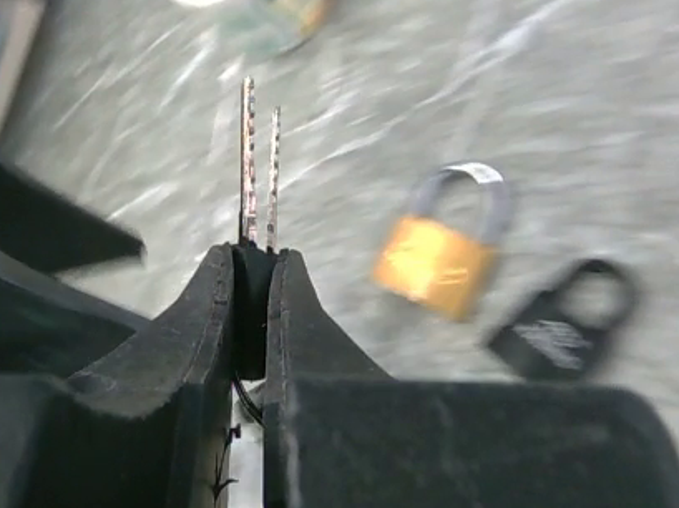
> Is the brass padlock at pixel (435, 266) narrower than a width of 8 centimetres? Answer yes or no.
Yes
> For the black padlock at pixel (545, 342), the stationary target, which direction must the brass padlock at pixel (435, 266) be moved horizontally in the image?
Right
